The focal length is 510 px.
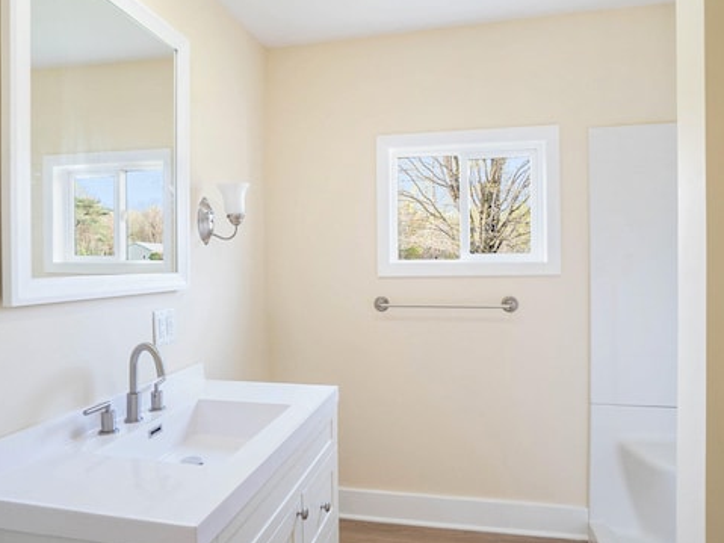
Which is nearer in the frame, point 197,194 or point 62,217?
point 62,217

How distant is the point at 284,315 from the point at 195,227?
2.93ft

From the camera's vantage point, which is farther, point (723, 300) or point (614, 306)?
point (614, 306)

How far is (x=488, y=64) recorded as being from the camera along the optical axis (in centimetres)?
252

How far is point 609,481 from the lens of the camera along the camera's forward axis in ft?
8.12

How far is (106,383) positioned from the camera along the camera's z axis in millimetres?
1475

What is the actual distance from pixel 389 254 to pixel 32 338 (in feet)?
5.67

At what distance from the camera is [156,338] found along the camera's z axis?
1716 mm

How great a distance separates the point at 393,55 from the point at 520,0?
0.63 metres

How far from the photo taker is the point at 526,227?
263 centimetres

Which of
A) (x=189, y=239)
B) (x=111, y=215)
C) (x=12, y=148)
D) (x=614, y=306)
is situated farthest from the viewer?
(x=614, y=306)

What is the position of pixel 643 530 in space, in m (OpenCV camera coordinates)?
(1.26, 1.16, 2.43)

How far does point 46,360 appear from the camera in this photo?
1259 millimetres

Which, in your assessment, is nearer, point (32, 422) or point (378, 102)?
point (32, 422)

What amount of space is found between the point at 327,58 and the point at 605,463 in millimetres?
2401

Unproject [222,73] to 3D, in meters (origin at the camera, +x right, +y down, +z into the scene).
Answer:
(-0.62, -0.88, 2.24)

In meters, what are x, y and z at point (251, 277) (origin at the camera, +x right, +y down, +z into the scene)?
(-0.56, 0.03, 2.57)

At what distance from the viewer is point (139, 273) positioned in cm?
163

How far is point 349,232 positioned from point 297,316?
0.53 meters

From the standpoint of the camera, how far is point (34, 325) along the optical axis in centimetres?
122

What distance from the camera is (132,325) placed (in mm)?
1596

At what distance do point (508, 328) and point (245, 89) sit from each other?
173cm

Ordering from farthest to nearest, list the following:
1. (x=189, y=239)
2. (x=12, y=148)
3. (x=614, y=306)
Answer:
(x=614, y=306) > (x=189, y=239) > (x=12, y=148)
